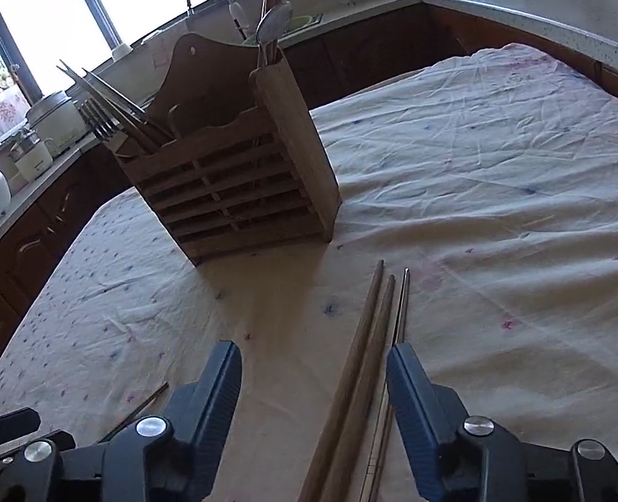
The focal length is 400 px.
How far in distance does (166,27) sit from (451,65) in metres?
1.845

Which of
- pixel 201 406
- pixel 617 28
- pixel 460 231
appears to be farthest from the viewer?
pixel 617 28

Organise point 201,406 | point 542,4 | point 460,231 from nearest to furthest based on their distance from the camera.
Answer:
point 201,406 < point 460,231 < point 542,4

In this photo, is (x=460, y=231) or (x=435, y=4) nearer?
(x=460, y=231)

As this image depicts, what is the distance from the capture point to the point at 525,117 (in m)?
0.327

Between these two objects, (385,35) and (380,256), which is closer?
(380,256)

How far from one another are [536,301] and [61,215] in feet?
4.970

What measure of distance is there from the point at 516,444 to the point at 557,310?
139 millimetres

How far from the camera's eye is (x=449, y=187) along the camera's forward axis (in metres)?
0.293

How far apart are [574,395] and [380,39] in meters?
1.261

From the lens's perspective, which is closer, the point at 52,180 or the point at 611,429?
the point at 611,429

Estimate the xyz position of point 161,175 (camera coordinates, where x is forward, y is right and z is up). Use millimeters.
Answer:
(301, -118, 61)

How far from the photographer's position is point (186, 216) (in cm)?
32.4

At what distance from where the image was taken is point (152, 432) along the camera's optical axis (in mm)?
73

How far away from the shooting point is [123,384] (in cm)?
26.8

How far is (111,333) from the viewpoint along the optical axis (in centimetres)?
32.8

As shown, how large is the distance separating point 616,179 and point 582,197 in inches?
1.49

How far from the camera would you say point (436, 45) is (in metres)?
1.130

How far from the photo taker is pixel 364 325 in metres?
0.226

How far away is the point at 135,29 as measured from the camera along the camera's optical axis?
178.1cm

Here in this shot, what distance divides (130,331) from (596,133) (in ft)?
1.442

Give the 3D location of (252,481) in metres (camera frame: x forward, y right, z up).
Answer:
(0.175, -0.029, -0.116)

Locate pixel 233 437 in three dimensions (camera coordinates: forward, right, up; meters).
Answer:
(0.201, -0.042, -0.103)
